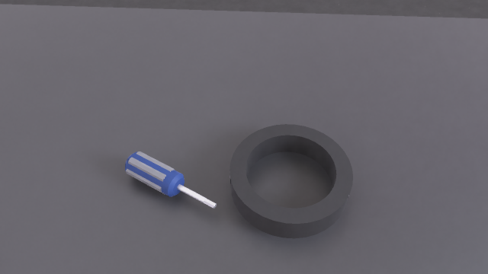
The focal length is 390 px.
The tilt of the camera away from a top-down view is 41 degrees.
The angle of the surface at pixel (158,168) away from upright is 83 degrees.
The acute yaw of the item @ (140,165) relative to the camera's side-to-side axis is 31 degrees.
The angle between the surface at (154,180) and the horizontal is 53 degrees.
